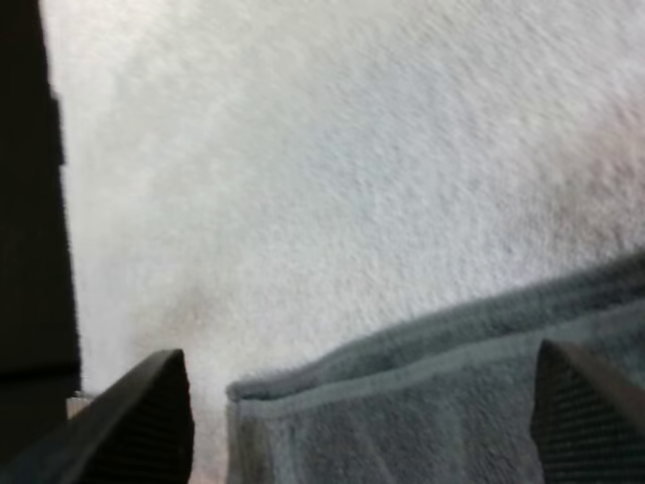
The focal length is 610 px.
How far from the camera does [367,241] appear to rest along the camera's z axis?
10.06 inches

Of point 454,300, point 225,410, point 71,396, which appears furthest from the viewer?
point 71,396

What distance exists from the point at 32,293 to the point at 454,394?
0.57 meters

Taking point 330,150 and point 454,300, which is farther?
point 330,150

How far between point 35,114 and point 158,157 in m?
0.31

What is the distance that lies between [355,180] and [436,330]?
0.07 m

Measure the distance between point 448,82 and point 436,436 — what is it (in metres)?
0.13

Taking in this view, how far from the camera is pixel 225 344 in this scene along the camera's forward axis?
13.97 inches

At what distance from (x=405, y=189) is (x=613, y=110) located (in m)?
0.08

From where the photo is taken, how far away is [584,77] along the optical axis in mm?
180

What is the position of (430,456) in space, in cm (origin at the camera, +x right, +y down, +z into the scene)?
(3.8, 7.7, 23.0)

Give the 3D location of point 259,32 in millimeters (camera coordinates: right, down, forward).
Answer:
(-36, -112, 316)

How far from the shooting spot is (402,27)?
23.6cm

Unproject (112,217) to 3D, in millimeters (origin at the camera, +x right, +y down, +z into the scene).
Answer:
(-174, -27, 493)

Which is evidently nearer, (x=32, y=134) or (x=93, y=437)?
(x=93, y=437)

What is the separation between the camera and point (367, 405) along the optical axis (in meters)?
0.26

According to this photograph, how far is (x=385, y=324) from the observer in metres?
0.25

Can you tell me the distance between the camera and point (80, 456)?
73 mm

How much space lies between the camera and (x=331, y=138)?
27.3 centimetres

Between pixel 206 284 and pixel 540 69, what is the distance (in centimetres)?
24.1

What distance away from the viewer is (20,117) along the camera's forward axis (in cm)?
68.4

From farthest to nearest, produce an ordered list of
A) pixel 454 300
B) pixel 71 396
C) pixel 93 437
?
pixel 71 396 > pixel 454 300 > pixel 93 437

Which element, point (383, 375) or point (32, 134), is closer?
point (383, 375)
